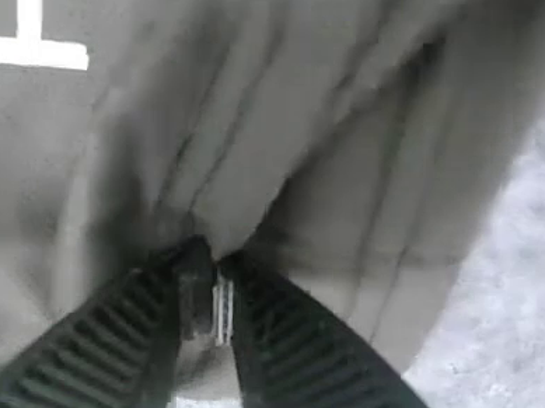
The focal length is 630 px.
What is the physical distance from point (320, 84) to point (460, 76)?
27 mm

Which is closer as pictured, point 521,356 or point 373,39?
point 373,39

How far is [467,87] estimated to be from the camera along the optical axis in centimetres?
12.0

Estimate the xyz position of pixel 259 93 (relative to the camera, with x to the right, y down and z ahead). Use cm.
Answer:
(-0.2, -2.1, 11.8)

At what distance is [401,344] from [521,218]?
0.141ft

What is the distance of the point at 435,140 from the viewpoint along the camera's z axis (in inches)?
4.97

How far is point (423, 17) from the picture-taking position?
0.369 feet

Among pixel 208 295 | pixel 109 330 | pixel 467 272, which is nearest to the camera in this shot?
pixel 109 330

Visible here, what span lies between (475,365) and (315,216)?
0.220 feet

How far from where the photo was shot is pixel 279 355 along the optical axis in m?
0.101

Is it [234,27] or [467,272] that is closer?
[234,27]

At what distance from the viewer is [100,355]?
9.8 cm

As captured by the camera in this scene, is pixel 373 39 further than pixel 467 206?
No

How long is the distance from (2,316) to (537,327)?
12.7 cm

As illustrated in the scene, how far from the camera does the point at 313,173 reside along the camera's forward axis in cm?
13.0

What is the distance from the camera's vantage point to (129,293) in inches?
4.50

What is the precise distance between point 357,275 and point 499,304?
4.0 centimetres

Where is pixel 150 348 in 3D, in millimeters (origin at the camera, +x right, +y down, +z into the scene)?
(-19, 23, 101)

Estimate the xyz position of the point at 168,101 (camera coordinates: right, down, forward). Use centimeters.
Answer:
(-2.0, -1.9, 11.8)

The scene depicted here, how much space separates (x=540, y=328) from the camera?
162 mm

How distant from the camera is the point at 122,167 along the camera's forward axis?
123 millimetres

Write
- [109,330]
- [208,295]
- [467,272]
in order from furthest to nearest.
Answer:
[467,272] > [208,295] > [109,330]

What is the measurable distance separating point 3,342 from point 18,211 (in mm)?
33
